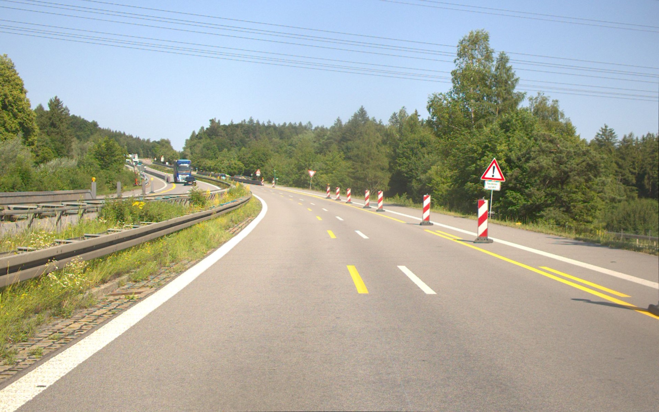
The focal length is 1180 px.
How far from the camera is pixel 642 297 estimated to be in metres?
16.0

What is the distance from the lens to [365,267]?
21.1 m

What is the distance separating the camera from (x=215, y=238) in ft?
96.8

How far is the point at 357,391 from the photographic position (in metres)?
8.52

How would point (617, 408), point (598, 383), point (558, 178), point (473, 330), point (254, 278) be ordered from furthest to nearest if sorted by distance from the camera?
point (558, 178) > point (254, 278) > point (473, 330) > point (598, 383) > point (617, 408)

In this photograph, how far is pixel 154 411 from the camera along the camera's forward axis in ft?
25.4

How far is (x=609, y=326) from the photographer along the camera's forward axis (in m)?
12.6

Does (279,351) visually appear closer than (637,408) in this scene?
No

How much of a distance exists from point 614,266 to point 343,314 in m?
9.55

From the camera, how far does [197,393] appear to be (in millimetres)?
8446

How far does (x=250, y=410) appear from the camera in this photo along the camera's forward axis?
7.88 meters

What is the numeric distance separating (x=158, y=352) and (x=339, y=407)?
299cm

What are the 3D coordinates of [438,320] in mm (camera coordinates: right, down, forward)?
(1243, 1318, 13182)

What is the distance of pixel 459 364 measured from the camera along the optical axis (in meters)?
9.85

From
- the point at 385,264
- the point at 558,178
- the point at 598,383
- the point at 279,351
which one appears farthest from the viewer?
the point at 558,178

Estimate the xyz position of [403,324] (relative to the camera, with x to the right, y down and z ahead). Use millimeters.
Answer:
(820, 1316, 12728)

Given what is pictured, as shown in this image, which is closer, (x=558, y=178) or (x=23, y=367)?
(x=23, y=367)

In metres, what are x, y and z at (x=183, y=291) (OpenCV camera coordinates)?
(-2.01, 1.25, 16.44)

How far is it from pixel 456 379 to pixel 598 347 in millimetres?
2385

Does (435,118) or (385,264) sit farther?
(435,118)

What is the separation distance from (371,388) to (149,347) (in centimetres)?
288

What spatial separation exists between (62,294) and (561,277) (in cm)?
882

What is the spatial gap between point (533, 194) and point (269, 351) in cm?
5217
